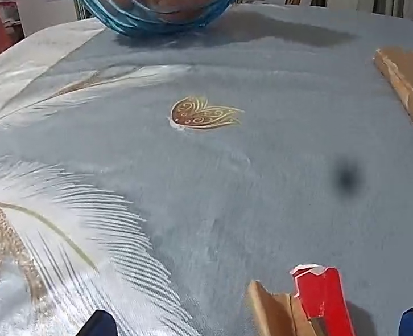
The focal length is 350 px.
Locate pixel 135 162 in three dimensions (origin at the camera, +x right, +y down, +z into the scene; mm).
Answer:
(-46, -4, 226)

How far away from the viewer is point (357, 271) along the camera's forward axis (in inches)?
5.56

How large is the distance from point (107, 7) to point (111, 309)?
389 mm

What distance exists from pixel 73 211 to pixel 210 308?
0.345 feet

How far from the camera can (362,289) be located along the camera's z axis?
0.133 metres

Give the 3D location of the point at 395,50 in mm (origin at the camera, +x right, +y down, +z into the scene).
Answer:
(190, -131, 314)

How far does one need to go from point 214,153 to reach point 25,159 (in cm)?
15.1

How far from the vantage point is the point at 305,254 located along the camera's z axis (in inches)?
6.02

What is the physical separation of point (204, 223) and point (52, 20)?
251.1cm

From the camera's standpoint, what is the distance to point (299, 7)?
55.1 centimetres

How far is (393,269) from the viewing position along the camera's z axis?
0.138 meters

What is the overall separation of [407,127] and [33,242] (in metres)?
0.263

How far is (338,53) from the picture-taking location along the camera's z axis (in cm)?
35.4

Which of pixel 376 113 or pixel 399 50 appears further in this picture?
pixel 399 50

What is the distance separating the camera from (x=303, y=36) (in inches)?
16.16

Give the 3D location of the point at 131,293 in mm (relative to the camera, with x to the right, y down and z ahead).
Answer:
(-35, 55, 148)

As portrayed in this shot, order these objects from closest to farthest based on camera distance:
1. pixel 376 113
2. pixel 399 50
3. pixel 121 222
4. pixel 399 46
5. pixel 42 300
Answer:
pixel 42 300 < pixel 121 222 < pixel 376 113 < pixel 399 50 < pixel 399 46

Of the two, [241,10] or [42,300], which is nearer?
[42,300]

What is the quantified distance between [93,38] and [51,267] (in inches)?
17.50

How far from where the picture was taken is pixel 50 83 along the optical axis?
0.379m

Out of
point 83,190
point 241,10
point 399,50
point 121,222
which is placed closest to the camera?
point 121,222

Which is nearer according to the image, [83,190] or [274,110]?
[83,190]

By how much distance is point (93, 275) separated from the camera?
15.8cm
